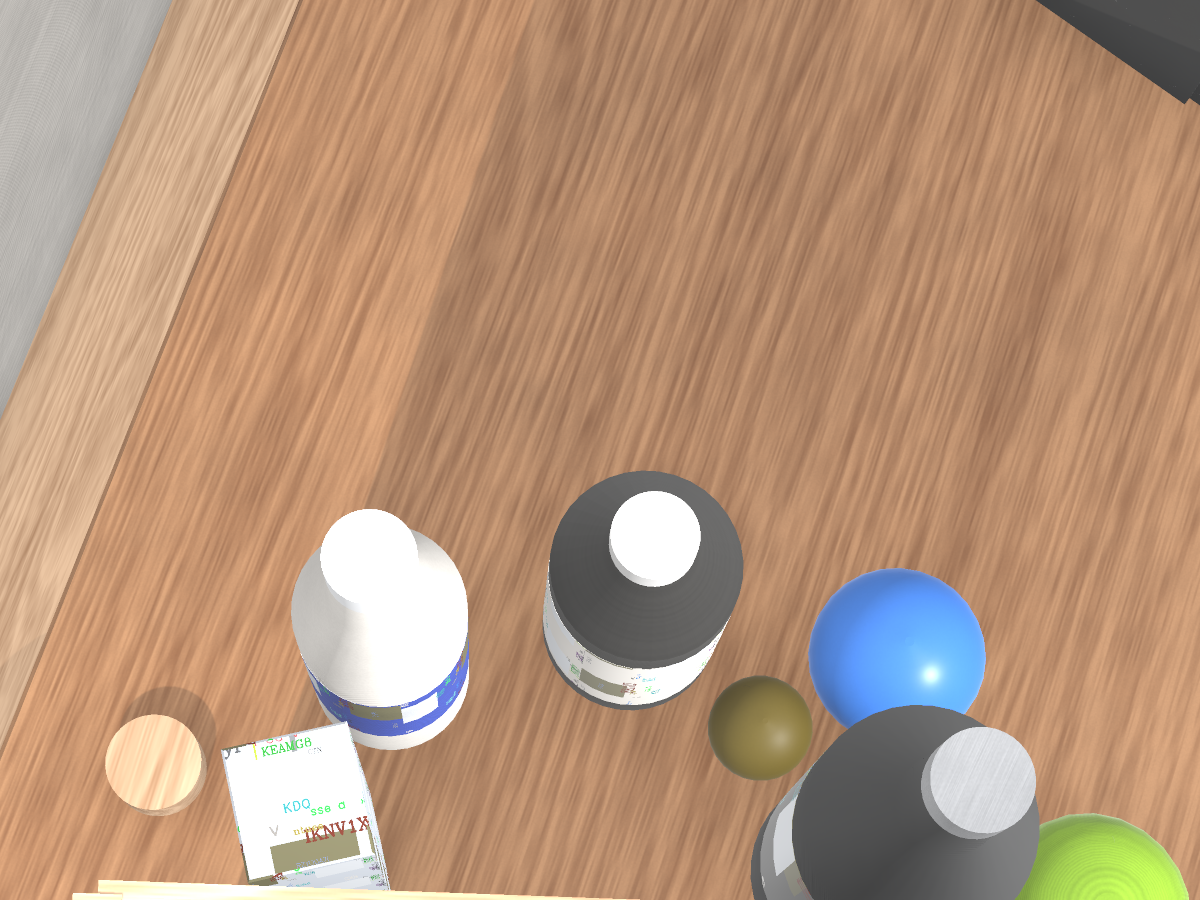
The bottle at (639,588) and the spot at (406,580) are 0.112 metres apart.
The ball at (895,646) and the spot at (858,705) are 0.027 metres apart.
The spot at (617,57) and the spot at (899,664) are 0.287 metres apart.
The spot at (735,791) and the spot at (579,508) are 0.164 metres apart.
Seen from the camera, the bottle at (639,588) lies at a depth of 0.969 metres.
Relative to the camera, the ball at (895,646) sits at a depth of 1.053 metres.
From the look of it, the spot at (579,508) is 1.000 metres from the camera.
